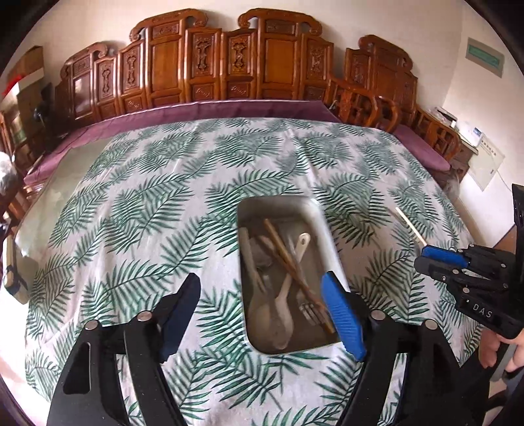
I want the one farther from the camera, the fork or the white spoon. Use a full sentence.
Answer: Of the fork and the white spoon, the one farther from the camera is the white spoon.
width check, the metal tray vs 30 centimeters: is it wider
(Y/N)
Answer: N
How far back from the lens is the metal tray in cm? Use a full sentence.
Answer: In camera coordinates, the metal tray has a depth of 26 centimeters.
